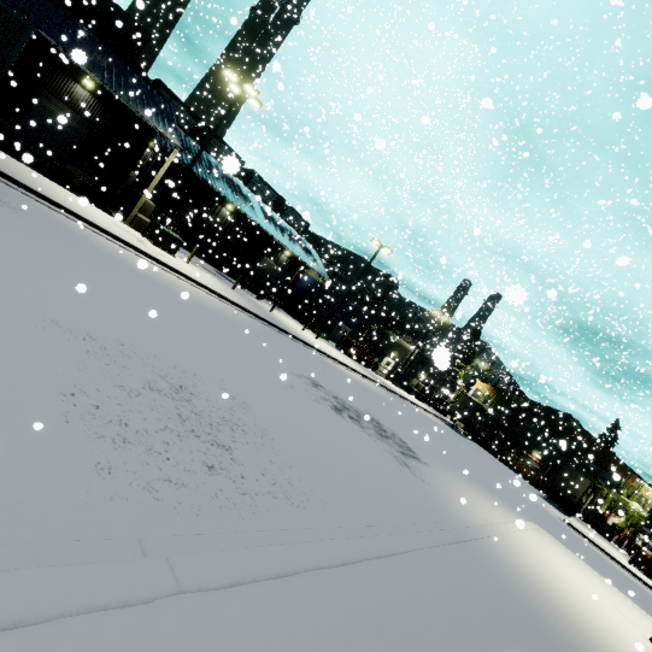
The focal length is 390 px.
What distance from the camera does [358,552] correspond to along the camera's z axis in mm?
5230

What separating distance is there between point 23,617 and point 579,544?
99.8 feet

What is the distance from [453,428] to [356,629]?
4807 centimetres

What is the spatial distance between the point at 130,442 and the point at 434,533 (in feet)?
20.5

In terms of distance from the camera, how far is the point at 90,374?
5.55 m

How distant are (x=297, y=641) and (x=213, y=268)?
109 feet

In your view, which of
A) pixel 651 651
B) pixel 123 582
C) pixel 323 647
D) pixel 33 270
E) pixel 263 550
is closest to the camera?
pixel 123 582

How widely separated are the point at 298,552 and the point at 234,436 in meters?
2.77

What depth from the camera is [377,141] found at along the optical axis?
3.57 meters

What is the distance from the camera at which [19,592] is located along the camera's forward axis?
2.27 metres

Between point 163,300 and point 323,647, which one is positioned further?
point 163,300

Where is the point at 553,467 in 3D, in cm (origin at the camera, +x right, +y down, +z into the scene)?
(2979, 1844, 5117)

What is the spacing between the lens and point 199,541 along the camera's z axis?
3.87 m

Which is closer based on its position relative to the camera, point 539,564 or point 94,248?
point 539,564

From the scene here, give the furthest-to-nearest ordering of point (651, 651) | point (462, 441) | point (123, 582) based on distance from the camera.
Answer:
point (462, 441) > point (651, 651) > point (123, 582)

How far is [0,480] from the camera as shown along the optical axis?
316 centimetres

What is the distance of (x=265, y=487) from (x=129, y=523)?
2.50 meters

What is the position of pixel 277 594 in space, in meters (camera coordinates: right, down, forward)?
(-0.45, 2.51, 3.63)

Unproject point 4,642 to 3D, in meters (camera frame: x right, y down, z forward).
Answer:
(-1.71, 1.68, 2.05)

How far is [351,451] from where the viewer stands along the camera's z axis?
34.6 ft

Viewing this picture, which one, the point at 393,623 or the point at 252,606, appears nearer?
the point at 252,606

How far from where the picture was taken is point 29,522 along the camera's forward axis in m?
3.01

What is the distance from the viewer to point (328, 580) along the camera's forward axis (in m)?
4.32
